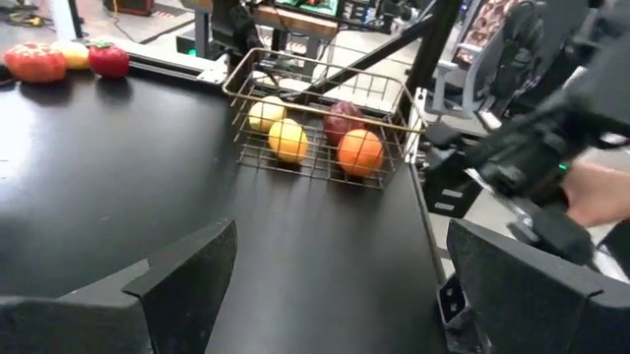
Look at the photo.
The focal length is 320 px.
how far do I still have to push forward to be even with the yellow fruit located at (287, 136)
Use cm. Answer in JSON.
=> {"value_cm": 38.7}
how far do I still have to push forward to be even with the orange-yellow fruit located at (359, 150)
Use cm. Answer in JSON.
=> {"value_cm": 36.9}
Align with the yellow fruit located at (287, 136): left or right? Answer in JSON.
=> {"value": "left"}
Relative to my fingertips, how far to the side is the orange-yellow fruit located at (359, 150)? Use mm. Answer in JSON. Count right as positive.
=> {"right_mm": 52}
